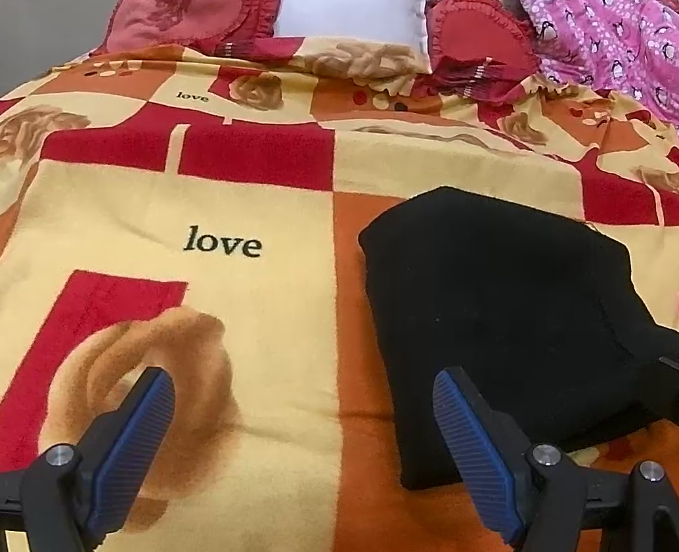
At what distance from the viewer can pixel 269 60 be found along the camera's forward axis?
66.5 centimetres

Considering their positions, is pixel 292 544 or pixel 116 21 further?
pixel 116 21

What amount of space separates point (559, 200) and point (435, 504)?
291 millimetres

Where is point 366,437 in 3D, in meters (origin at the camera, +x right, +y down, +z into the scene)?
(0.014, 0.076, 0.182)

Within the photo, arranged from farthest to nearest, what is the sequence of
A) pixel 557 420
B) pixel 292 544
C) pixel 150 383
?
pixel 557 420, pixel 292 544, pixel 150 383

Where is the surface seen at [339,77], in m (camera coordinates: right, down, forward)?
(0.005, -0.370, 0.698)

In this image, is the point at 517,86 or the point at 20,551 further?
the point at 517,86

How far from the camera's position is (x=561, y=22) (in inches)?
29.57

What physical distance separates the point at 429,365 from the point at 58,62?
5.156 feet

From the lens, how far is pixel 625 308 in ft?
0.680

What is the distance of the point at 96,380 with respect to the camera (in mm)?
180

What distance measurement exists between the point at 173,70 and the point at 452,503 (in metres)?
0.764

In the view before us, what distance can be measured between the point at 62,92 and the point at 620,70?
1335 mm

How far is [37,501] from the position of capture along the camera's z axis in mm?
50

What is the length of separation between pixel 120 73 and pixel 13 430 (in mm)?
679

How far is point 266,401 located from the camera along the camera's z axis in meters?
0.190

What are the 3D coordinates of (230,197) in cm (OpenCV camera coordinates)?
(-8.0, -5.8, 28.9)

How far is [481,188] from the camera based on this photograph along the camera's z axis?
0.319 meters

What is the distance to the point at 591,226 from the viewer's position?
33.6cm

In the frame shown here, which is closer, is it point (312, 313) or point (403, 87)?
point (312, 313)

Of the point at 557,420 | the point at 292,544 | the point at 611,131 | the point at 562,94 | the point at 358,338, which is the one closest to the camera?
the point at 292,544

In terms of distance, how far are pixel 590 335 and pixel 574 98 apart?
2.841 feet

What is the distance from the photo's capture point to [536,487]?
0.226 feet
